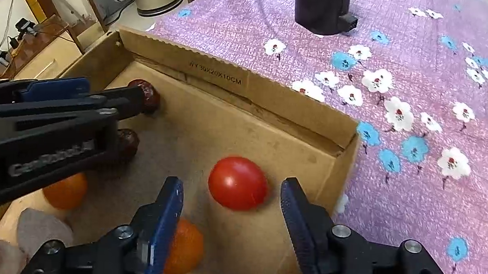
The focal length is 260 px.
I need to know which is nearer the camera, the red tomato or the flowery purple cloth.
the red tomato

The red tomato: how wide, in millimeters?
32 millimeters

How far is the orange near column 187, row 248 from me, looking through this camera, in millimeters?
110 millimeters

